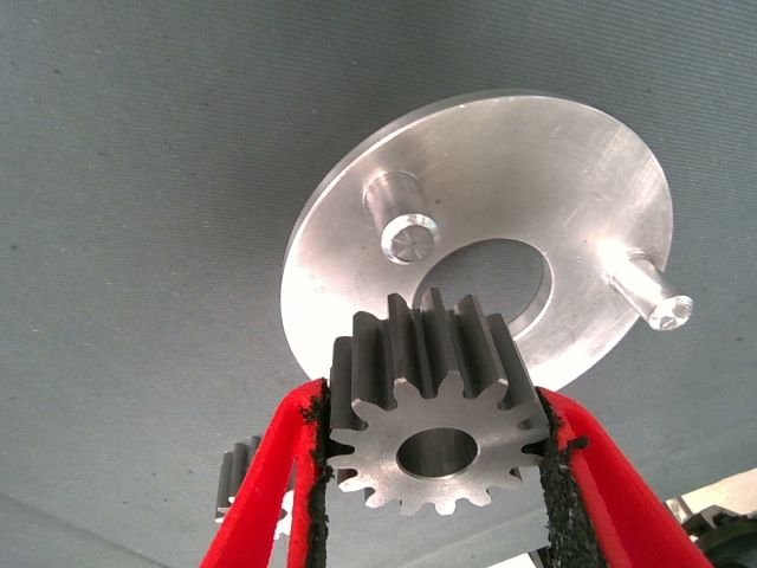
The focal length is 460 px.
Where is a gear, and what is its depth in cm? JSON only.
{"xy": [438, 408], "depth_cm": 7.9}
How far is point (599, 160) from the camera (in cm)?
13.4
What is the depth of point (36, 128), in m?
0.109
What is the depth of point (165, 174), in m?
0.121
